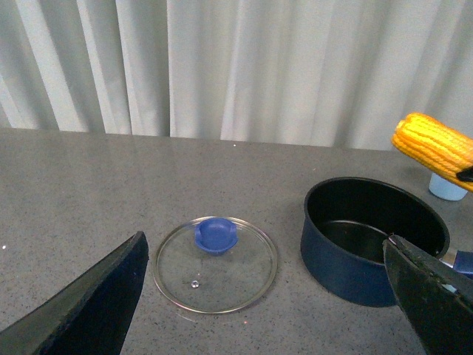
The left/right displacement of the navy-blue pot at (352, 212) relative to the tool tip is 176 mm right.
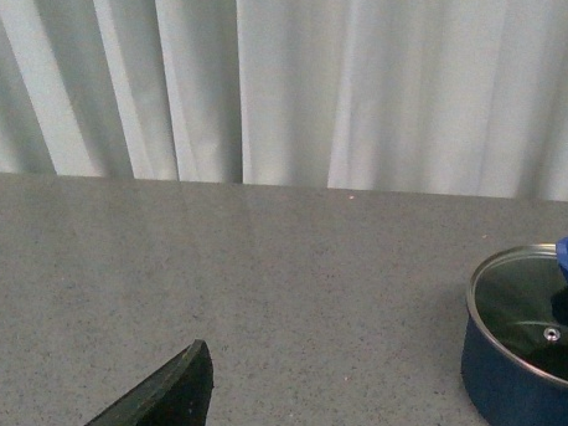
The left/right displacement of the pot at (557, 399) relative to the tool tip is 117 mm right.
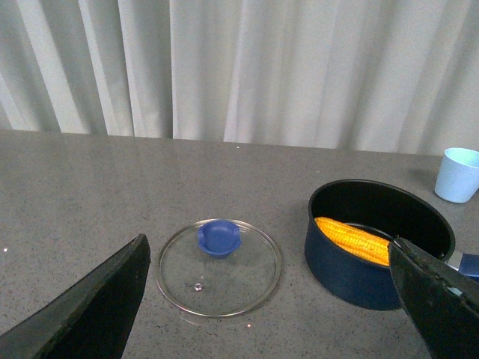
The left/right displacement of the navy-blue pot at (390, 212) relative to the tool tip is 214 mm right.
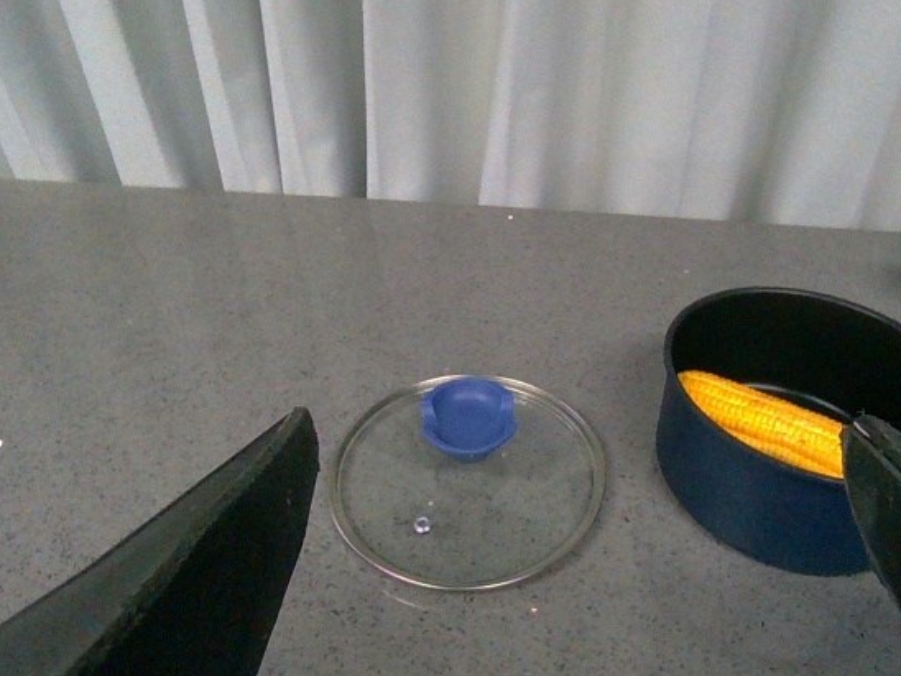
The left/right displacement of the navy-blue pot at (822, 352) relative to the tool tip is 202 mm right.
